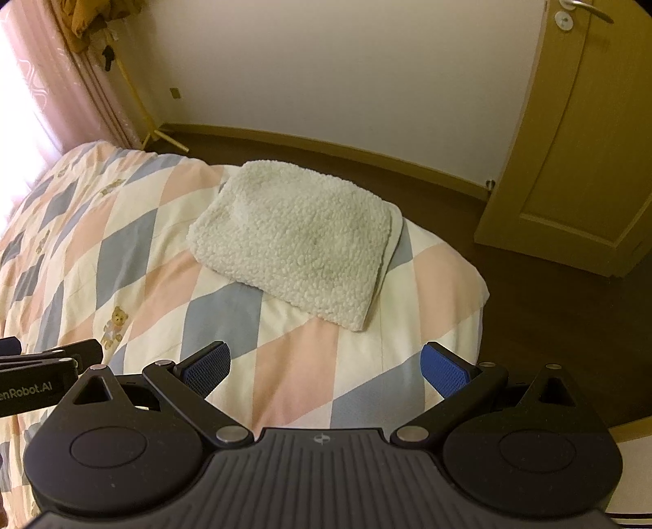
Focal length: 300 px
<question>How far is the spot at (x=264, y=174) from where the picture was taken?
[a] 34.8 in
[b] 19.9 in</question>
<answer>[b]</answer>
<question>At what distance from the camera does the spot at (x=430, y=186) appear?
[a] 54.7 in
[b] 90.1 in</question>
<answer>[a]</answer>
<question>Tell me the distance between the camera and the spot at (x=385, y=384).
[a] 7.4 in
[b] 14.0 in</question>
<answer>[b]</answer>
